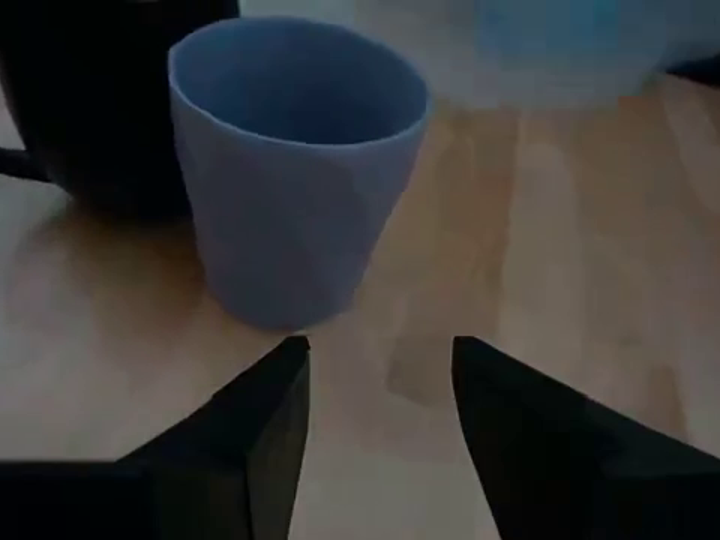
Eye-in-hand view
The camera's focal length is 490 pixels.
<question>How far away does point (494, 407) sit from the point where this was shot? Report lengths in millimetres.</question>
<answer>84mm</answer>
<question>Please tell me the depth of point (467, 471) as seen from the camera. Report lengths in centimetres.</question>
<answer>18.2cm</answer>
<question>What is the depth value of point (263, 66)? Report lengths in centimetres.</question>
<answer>18.4cm</answer>
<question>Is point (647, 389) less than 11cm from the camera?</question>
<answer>Nope</answer>
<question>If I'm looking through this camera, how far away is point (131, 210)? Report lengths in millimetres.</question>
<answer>213mm</answer>
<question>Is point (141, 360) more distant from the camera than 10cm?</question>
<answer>Yep</answer>
